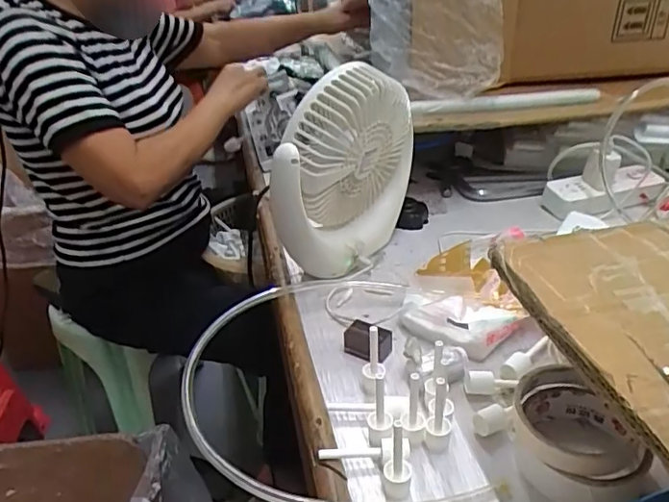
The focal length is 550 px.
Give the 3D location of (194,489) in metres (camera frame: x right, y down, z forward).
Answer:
(-0.187, 0.320, 0.747)

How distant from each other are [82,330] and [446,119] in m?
0.777

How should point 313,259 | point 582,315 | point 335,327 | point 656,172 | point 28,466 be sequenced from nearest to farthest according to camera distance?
point 582,315 → point 335,327 → point 313,259 → point 656,172 → point 28,466

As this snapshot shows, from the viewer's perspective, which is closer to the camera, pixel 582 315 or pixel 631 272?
pixel 582 315

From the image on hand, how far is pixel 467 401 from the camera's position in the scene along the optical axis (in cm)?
45.4

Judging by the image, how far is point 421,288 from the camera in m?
0.555

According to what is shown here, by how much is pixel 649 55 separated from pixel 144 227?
0.810 meters

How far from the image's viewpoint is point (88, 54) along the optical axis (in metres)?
0.760

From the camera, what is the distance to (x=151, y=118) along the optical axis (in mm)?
875

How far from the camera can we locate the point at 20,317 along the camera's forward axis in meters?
1.474

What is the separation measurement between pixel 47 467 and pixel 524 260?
0.729m

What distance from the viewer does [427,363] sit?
17.83 inches

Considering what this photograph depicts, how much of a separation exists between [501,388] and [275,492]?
0.204 meters

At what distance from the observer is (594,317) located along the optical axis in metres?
0.303

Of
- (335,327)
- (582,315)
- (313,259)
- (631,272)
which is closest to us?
(582,315)

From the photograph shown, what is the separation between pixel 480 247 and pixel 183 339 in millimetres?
570

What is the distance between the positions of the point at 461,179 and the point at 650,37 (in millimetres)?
334

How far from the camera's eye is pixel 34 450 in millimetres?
760

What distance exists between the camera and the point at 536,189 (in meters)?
0.742

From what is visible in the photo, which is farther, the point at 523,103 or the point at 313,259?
the point at 523,103

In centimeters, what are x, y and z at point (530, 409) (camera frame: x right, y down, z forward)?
(14.4, 11.7, 40.2)

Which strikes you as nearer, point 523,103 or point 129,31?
point 523,103

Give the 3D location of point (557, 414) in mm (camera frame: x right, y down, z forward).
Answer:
(173, 127, 423)
